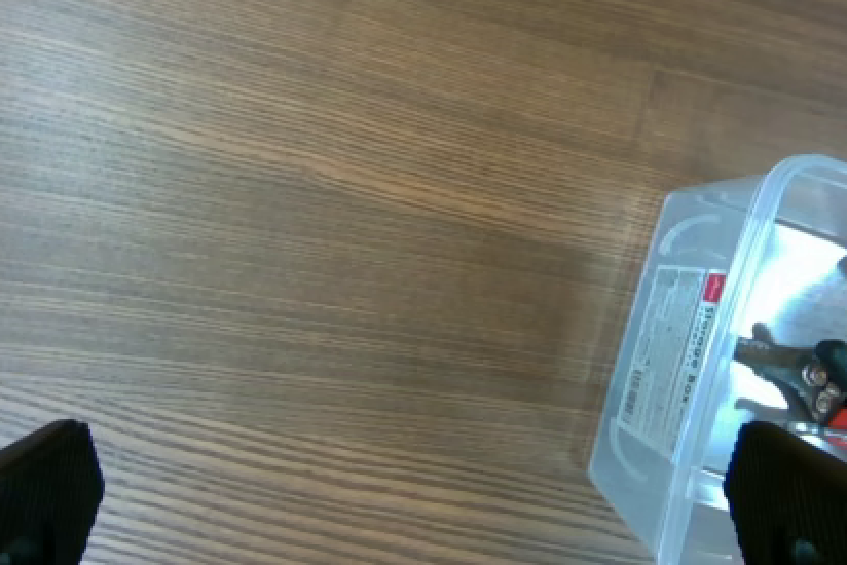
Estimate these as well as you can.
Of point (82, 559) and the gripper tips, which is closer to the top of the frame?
the gripper tips

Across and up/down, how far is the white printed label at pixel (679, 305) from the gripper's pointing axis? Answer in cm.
right: 11.6 cm / down: 9.2 cm

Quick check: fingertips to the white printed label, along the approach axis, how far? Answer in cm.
17.8 cm

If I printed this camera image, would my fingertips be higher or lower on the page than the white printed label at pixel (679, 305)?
lower

